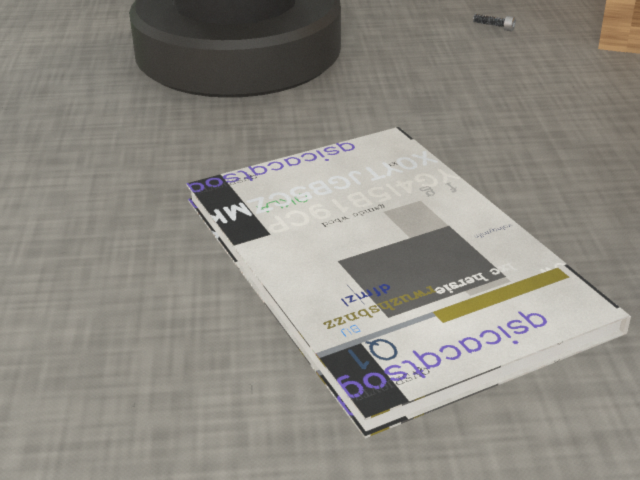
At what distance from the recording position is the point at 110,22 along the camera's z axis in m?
0.637

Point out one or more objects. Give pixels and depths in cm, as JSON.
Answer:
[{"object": "book", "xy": [399, 276], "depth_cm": 39.0}]

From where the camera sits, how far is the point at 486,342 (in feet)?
1.169

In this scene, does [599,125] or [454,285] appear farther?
[599,125]

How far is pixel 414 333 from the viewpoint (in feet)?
1.184

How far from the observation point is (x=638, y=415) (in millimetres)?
338

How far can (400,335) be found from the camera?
1.181ft

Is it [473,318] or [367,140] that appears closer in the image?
[473,318]

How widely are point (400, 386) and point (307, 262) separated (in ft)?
0.267

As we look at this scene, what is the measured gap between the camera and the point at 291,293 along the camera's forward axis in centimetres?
38.2

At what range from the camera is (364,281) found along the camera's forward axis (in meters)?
0.387

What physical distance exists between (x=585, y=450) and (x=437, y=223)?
0.130m

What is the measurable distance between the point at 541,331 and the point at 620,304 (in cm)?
4.9

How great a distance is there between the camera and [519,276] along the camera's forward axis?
389 mm

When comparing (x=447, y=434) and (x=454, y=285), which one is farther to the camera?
(x=454, y=285)

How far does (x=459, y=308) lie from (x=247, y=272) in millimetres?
93

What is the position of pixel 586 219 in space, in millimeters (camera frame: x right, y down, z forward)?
(123, -9, 440)

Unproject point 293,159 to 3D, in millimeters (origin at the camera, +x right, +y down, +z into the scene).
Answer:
(-13, -40, 468)
